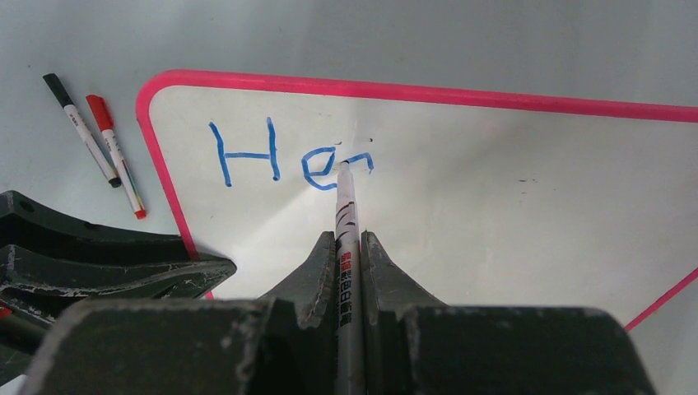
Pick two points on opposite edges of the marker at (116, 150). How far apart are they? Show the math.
Actual size ≈ 14.3 cm
Edges: (93, 94), (144, 217)
Apparent size = √((144 − 93)² + (217 − 94)²) = 133 px
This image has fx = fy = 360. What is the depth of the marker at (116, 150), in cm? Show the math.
Distance from the camera = focal length × actual size / apparent size = 360 × 14.3 / 133 = 38.7 cm
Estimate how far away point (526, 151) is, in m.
0.18
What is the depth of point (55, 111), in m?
0.38
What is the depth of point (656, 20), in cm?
41.2
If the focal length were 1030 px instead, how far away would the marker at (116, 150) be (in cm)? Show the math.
Distance from the camera = focal length × actual size / apparent size = 1030 × 14.3 / 133 = 110.7 cm
